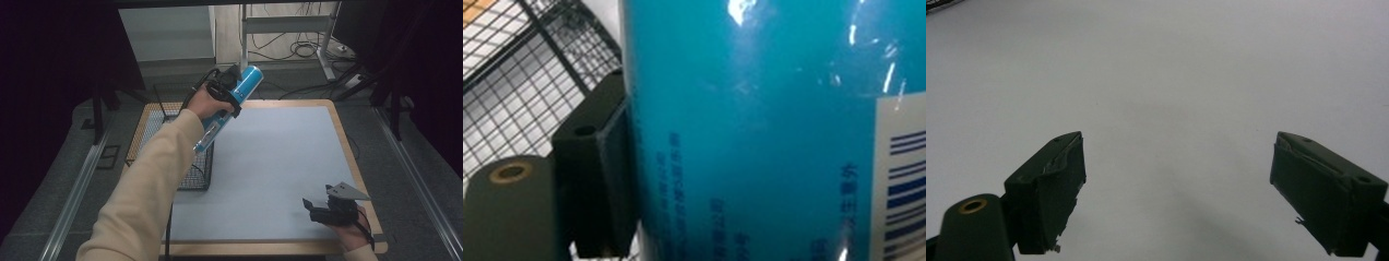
Q1. what is distance of the spot at pixel [564, 175] to the camera
A1. Approximately 0.081 metres.

Q2. How far into the scene is the barcode @ [919, 191], counting from the camera?
A2. Close to 0.067 metres.

Q3. Work out how far the spot at pixel [567, 93] is from the camera's viewpoint.
A3. The spot at pixel [567, 93] sits about 0.305 metres away.

Q4. What depth would a depth sensor at the camera report for the spot at pixel [728, 87]?
A4. Somewhere near 0.064 metres.

Q5. Report the depth value at the spot at pixel [721, 77].
A5. Maybe 0.064 metres.

Q6. Straight-line distance, the spot at pixel [567, 93] to the barcode @ [919, 191]?
A6. About 0.270 metres, straight-line.

